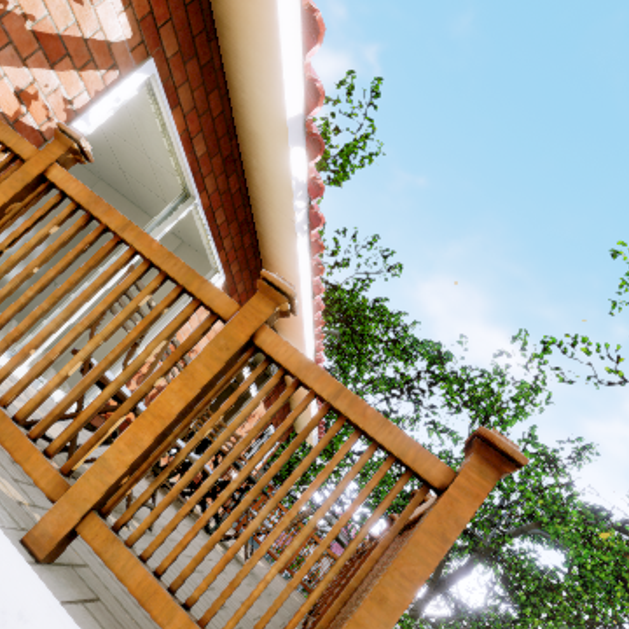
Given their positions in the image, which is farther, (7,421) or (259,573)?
(259,573)

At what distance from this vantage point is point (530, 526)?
18.9 meters

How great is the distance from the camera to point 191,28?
12.0 ft

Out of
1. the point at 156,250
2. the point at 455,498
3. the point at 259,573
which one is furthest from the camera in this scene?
the point at 259,573

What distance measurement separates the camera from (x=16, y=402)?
323 cm

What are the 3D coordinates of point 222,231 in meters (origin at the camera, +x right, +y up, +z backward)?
(-0.96, 0.84, -5.59)

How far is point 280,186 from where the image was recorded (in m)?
4.98

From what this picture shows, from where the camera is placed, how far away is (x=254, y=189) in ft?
17.7

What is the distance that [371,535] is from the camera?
5.24 meters

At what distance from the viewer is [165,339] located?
1791mm

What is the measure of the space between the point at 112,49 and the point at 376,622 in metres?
3.29

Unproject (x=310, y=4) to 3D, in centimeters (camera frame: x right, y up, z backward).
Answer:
(-5, 192, -348)

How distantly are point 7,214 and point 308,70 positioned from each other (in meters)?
2.57

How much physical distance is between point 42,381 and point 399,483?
390 centimetres

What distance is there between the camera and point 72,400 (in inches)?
67.1

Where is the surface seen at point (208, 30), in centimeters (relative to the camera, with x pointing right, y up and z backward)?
(-76, 198, -381)

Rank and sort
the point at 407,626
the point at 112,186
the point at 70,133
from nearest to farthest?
the point at 70,133, the point at 112,186, the point at 407,626

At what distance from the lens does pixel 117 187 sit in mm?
9054

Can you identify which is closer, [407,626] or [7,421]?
[7,421]

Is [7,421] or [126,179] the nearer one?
[7,421]

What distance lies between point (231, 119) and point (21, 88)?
1989 mm

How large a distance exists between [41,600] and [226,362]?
0.81 m

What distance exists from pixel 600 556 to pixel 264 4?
11717 millimetres
